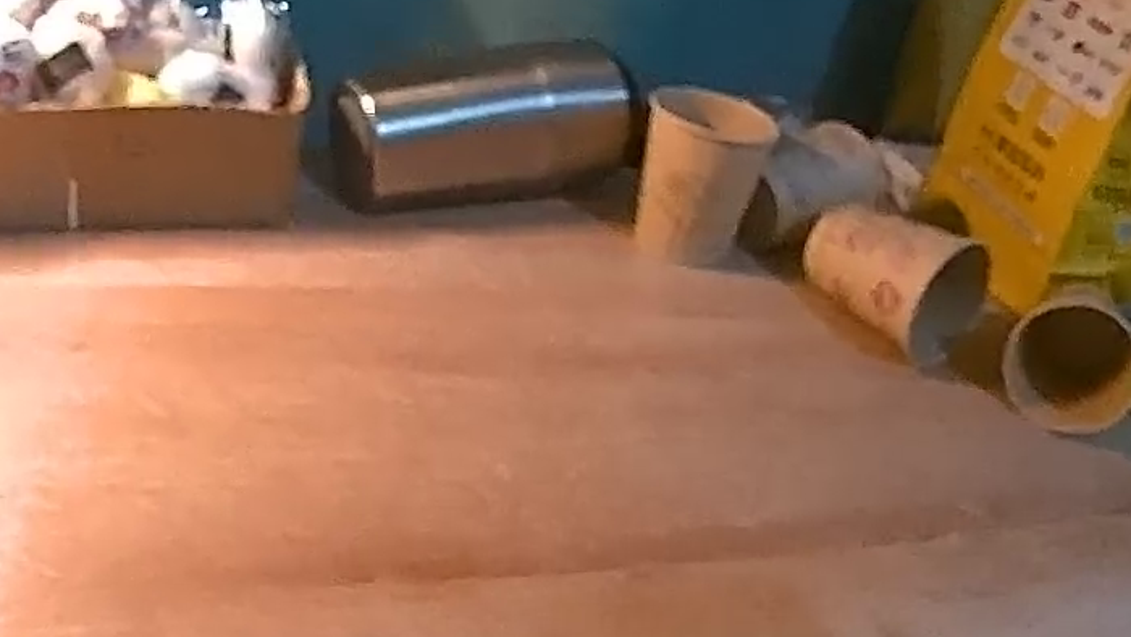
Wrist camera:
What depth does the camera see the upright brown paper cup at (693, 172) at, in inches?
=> Roughly 19.6 inches.
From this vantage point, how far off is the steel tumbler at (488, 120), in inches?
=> The depth is 19.4 inches.
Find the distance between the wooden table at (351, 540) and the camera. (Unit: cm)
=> The depth is 31.7 centimeters.
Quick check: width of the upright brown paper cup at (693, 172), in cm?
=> About 6.1 centimeters.
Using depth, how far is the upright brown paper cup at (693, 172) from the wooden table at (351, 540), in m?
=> It comes to 0.282 meters.
